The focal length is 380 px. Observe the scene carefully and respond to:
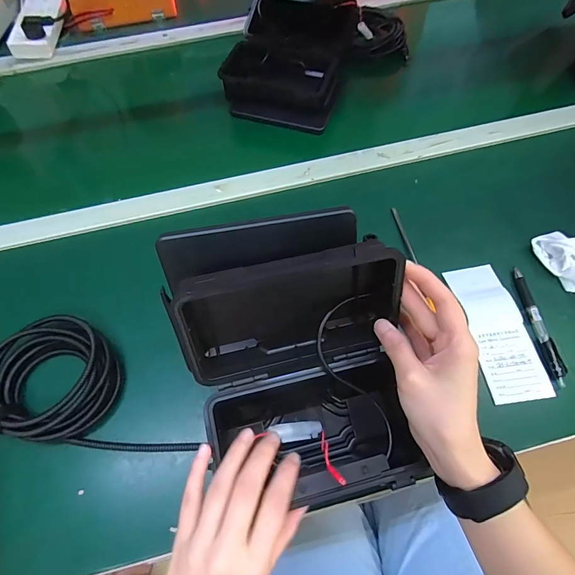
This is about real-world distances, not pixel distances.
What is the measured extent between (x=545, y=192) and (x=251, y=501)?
0.61 m

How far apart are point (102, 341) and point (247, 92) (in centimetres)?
43.7

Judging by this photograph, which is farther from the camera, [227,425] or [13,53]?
[13,53]

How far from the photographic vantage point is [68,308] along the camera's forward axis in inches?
19.97

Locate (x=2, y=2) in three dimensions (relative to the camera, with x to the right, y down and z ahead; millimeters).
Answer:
(-572, -571, 761)

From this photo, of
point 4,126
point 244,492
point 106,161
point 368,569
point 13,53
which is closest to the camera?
point 244,492

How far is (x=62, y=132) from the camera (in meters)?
0.90

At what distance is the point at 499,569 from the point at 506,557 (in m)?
0.01

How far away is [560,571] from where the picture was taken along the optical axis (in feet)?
0.91

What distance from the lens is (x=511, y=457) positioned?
0.930ft

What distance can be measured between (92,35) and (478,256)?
85.5 cm

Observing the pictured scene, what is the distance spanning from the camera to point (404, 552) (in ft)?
1.58

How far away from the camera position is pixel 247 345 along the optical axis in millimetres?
340

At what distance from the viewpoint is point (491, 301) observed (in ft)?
1.50

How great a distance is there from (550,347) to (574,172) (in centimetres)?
31.4

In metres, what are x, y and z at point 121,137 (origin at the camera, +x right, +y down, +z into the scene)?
(-0.444, -0.400, 1.012)

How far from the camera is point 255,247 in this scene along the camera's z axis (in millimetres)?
334

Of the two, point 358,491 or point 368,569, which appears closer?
point 358,491

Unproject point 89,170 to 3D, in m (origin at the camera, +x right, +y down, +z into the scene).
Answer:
(-0.514, -0.303, 0.986)

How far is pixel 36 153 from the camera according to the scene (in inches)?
34.06

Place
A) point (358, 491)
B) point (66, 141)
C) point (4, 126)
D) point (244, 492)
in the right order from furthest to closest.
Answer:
point (66, 141), point (4, 126), point (358, 491), point (244, 492)

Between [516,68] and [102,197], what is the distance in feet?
4.32

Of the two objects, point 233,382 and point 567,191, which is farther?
point 567,191
